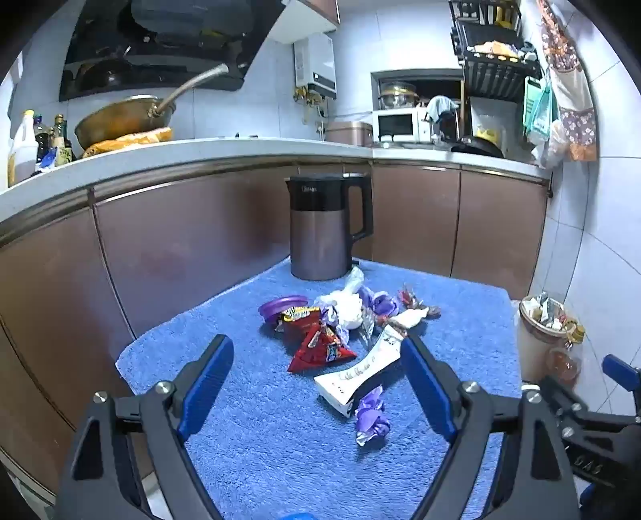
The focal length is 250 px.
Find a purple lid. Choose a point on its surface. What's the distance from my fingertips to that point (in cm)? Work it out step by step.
Where the fingertips would meet: pixel (316, 332), depth ~ 13.1 cm
Purple lid: pixel (272, 307), depth ~ 37.5 cm
Ahead = object depth - fingertip depth = 37.5 - 13.1 = 24.4 cm
Right of the fingertips ~ -6.8 cm
Down from the fingertips ~ 2.6 cm
Total distance = sqrt(ahead**2 + right**2 + down**2) = sqrt(24.4**2 + (-6.8)**2 + 2.6**2) = 25.5 cm
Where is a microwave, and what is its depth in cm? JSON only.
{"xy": [399, 125], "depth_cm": 141.4}
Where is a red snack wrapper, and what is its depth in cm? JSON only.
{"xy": [321, 347], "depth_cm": 30.8}
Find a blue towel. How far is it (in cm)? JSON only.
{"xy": [272, 452], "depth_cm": 20.3}
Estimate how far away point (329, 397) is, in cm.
24.8
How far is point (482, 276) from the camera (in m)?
1.021
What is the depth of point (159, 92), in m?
0.666
